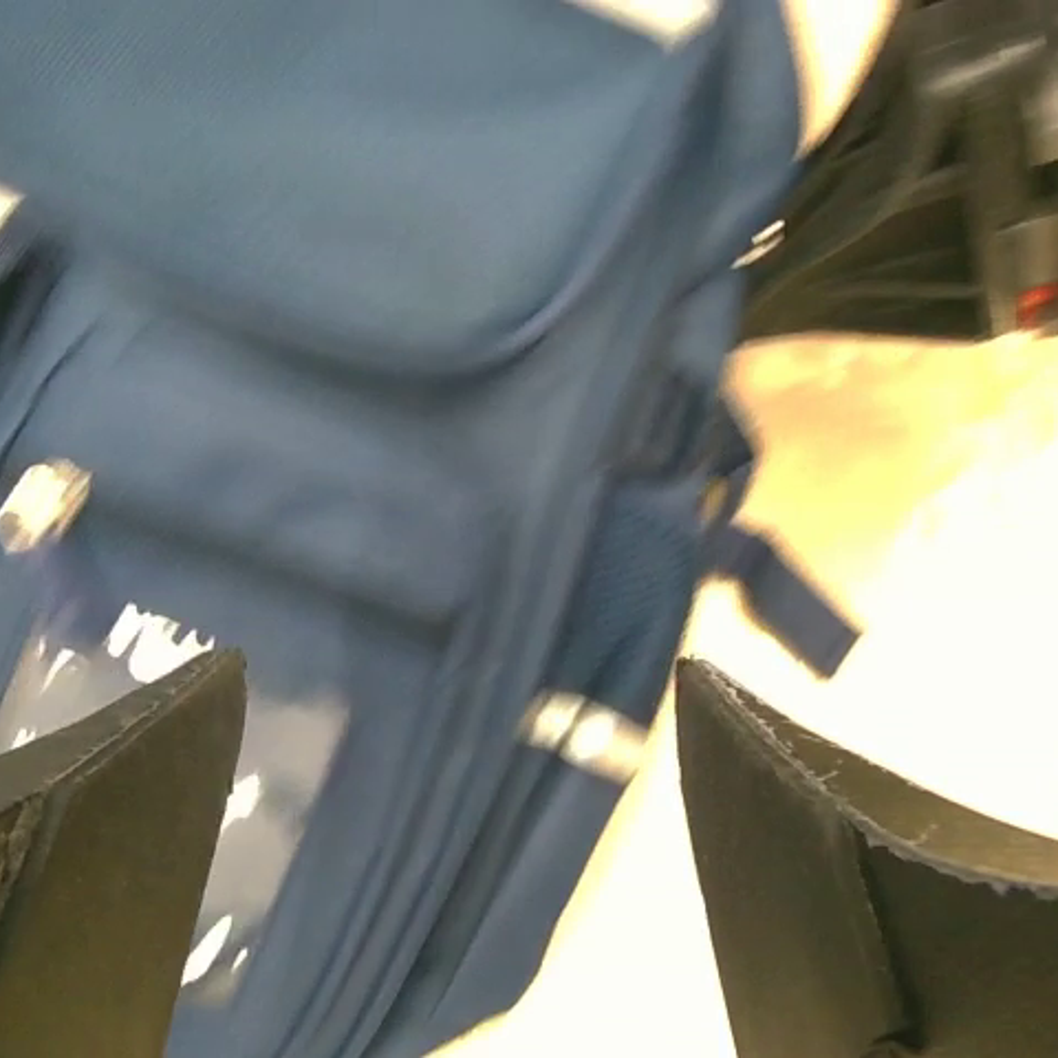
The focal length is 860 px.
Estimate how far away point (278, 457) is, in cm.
18.9
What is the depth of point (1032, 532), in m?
0.317
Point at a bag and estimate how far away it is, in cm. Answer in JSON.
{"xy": [353, 408], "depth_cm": 19.3}
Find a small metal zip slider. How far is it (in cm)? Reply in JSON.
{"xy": [45, 501], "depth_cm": 18.7}
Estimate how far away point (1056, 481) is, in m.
0.321
